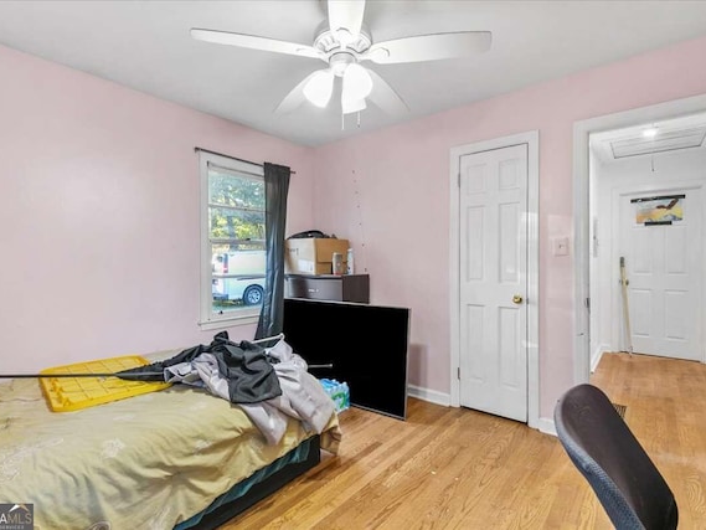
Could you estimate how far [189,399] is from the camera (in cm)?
175

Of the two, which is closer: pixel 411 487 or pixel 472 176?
pixel 411 487

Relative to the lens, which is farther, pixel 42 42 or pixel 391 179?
pixel 391 179

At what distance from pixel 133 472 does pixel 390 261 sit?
2.56m

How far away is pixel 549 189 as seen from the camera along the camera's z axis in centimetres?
265

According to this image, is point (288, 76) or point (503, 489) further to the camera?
point (288, 76)

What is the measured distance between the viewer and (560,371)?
2.62m

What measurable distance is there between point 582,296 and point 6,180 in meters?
3.65

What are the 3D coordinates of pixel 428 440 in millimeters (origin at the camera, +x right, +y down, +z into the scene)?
(520, 1203, 2567)

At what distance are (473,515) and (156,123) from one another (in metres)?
3.25

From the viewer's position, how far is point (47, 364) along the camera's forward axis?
7.55 ft

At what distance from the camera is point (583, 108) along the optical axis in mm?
2504

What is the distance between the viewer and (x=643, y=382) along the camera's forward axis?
146 inches

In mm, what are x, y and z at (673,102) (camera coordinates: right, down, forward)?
(1869, -949, 2187)

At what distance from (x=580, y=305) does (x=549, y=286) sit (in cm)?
23

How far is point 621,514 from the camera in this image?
2.25 ft

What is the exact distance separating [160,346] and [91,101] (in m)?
1.78

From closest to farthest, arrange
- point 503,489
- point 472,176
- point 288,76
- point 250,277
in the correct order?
point 503,489 → point 288,76 → point 472,176 → point 250,277

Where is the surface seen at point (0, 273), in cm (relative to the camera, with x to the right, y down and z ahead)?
(-203, 5, 214)

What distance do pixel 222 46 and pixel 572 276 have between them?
8.72 ft

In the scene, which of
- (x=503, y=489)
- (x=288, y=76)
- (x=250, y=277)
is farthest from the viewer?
(x=250, y=277)

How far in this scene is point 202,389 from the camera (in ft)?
6.12

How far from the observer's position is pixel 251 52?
2.23 meters
